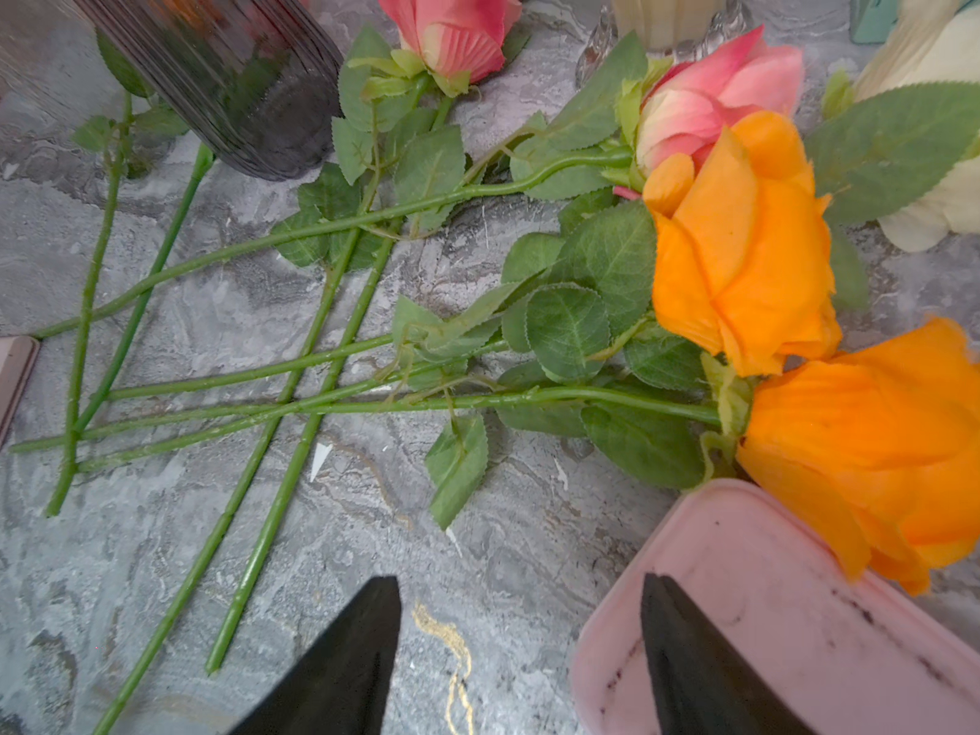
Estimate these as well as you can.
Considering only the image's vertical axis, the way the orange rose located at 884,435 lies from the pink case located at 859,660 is up.
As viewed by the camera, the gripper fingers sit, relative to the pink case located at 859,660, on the left.
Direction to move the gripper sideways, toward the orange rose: right.
